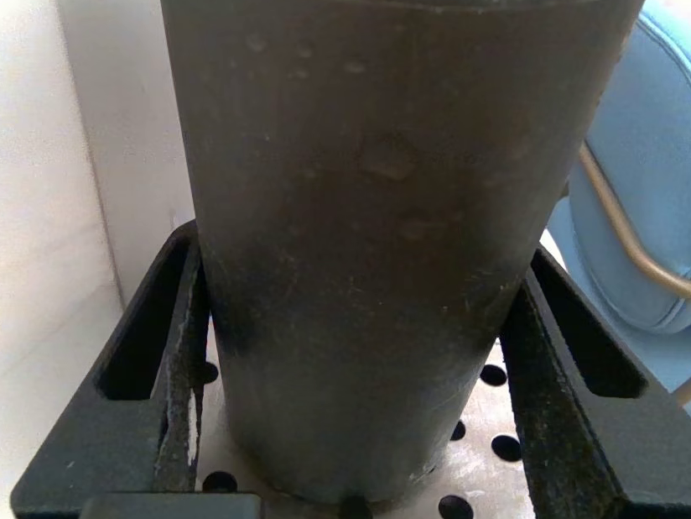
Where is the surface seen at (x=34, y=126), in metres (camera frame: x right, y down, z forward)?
(-0.048, -0.021, 0.080)

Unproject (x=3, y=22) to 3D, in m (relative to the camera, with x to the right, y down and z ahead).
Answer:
(-0.047, -0.033, 0.071)

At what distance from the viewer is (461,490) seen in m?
0.139

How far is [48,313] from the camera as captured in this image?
98 mm

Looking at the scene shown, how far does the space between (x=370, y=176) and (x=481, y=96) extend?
11 mm

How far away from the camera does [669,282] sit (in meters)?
0.606

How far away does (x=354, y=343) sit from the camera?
64 millimetres

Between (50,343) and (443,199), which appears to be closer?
(443,199)

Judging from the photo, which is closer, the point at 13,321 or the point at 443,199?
the point at 443,199

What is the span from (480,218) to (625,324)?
2.506ft

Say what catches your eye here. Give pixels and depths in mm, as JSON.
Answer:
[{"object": "tray", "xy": [482, 469], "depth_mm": 144}, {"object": "cup", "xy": [380, 201], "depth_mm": 50}]

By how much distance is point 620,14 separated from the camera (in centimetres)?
4.5

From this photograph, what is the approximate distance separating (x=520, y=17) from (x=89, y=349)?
104 mm

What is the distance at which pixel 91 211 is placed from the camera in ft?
0.313

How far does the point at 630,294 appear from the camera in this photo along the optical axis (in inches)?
27.23

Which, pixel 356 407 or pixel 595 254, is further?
pixel 595 254

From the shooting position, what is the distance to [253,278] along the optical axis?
6.2cm
